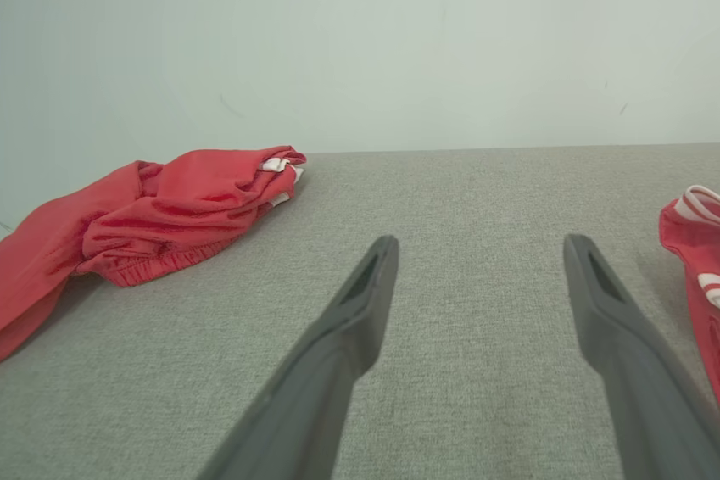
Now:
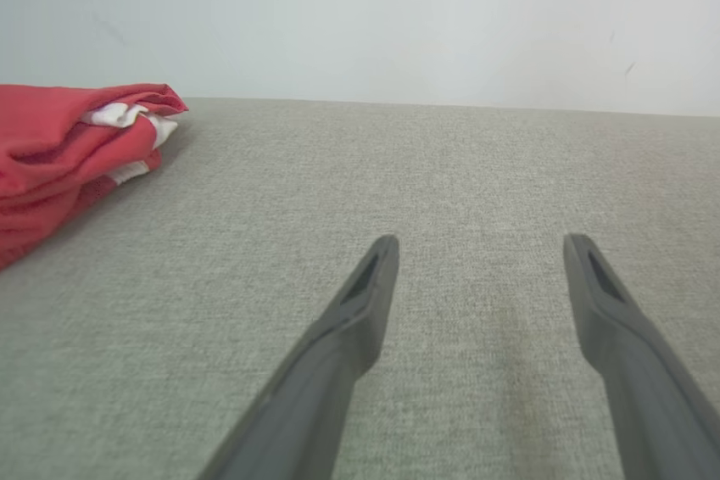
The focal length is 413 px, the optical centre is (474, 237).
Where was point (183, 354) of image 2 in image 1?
[332, 284]
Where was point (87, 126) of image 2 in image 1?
[261, 171]
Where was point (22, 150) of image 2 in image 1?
[239, 183]
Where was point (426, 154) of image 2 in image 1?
[459, 181]
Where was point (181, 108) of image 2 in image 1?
[304, 159]
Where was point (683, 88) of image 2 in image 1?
[672, 121]
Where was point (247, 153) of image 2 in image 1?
[345, 186]
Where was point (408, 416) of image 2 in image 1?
[450, 308]
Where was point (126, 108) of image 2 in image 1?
[279, 160]
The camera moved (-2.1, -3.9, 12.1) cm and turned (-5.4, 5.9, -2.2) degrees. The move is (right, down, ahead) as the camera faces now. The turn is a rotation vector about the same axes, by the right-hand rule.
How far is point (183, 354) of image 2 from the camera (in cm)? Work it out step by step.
In image 1: (332, 284)
Lens distortion: small
Without the rotation = (332, 284) rotated by (5.4, -5.9, 2.2) degrees = (282, 239)
Parallax in y = 239 - 354 = -115 px
Pixels from centre = 239 - 237 = 2 px
Depth = (focal length × move down - pixels from centre × move ahead) / parallax = (413 × (-3.9) - 2 × 12.1) / (-115) = (-1610.7 - 24.2) / (-115) = -1634.9 / (-115) = 14.2 cm
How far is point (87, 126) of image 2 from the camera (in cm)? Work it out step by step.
In image 1: (261, 171)
Lens distortion: too large to triangulate
Estimated depth ≈ 19.0 cm
